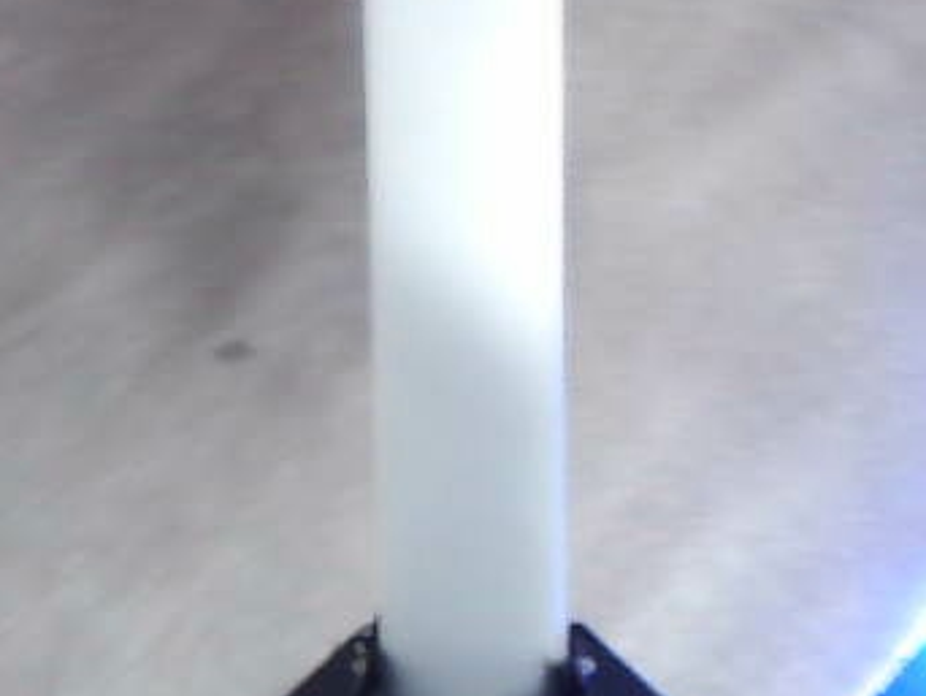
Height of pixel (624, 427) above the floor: 0.0 cm
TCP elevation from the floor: 12.8 cm
